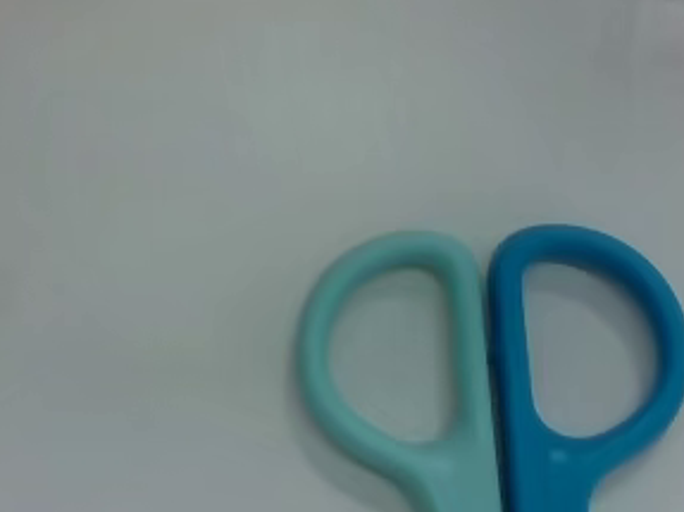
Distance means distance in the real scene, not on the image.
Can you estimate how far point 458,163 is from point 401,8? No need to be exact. I get 3 centimetres.
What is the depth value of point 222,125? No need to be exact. 22 centimetres, roughly.
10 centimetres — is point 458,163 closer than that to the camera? nope
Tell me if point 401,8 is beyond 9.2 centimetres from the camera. yep
